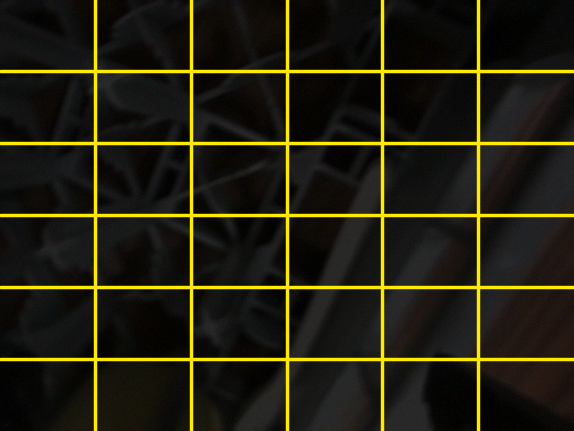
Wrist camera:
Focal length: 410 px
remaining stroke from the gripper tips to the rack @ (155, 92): 6.3 centimetres
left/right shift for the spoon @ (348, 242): 5.2 centimetres right
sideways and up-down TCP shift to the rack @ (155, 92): 2.5 centimetres left, then 5.5 centimetres up
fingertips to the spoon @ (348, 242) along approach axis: 9.4 centimetres
